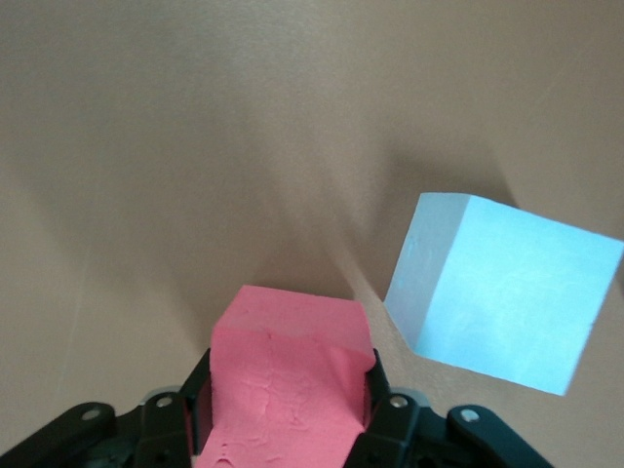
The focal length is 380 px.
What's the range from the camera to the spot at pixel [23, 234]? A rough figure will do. about 0.19 m
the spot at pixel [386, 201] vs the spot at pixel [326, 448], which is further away the spot at pixel [386, 201]
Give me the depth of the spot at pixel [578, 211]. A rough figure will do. about 0.19 m
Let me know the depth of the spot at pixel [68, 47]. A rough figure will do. about 0.18 m
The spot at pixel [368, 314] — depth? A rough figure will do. about 0.20 m
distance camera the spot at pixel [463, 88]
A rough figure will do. about 0.18 m
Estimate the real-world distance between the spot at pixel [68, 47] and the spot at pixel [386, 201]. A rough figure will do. about 0.17 m
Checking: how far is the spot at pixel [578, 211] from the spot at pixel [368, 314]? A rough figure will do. about 0.12 m
